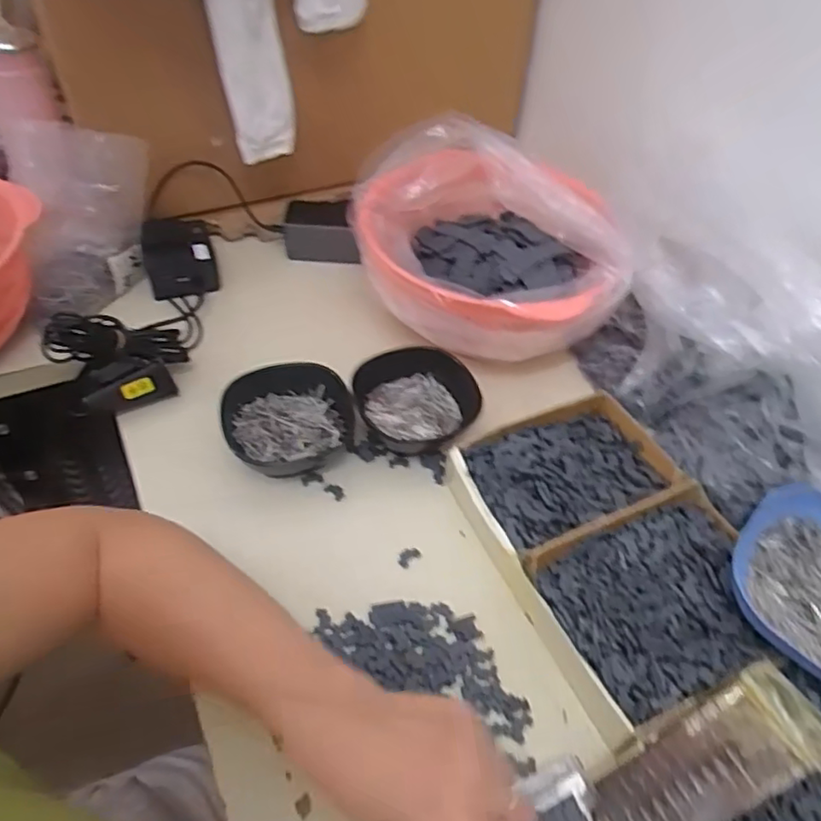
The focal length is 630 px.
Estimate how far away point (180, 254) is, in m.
0.64
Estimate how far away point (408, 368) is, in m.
0.54
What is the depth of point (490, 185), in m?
0.56
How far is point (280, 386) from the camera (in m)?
0.52
